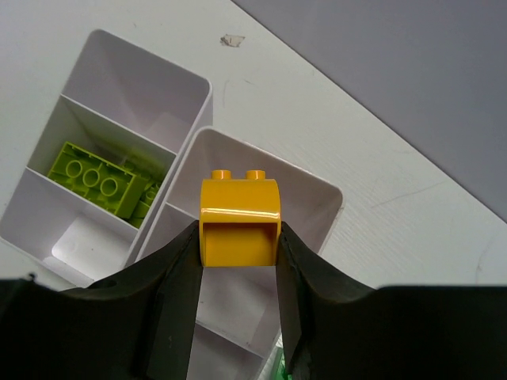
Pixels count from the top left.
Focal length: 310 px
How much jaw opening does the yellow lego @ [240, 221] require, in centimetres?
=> 3.3
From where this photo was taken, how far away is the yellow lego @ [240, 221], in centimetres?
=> 12.5
